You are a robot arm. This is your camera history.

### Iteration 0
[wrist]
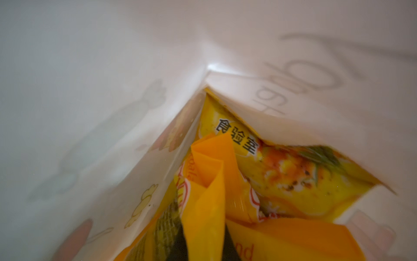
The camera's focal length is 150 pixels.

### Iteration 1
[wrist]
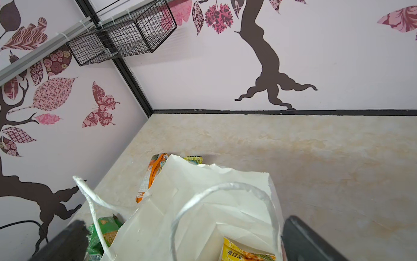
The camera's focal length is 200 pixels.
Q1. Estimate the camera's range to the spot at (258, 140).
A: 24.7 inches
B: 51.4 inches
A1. A

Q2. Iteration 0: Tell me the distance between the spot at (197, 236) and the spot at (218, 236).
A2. 0.3 inches

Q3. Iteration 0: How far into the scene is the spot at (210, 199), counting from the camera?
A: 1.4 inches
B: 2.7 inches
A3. B

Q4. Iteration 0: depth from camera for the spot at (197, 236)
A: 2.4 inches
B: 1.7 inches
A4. A

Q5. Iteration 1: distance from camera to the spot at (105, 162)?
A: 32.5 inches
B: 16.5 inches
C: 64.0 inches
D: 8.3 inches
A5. A

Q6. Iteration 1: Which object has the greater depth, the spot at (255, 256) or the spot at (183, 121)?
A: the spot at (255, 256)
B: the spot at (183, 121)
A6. B

